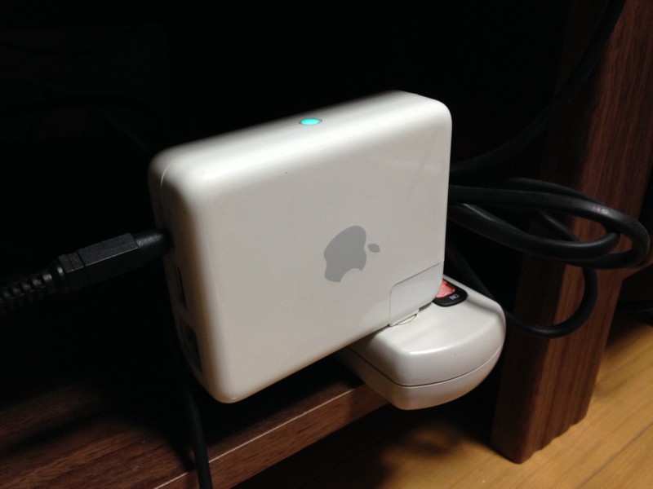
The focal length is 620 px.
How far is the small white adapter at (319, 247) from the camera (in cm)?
19.5
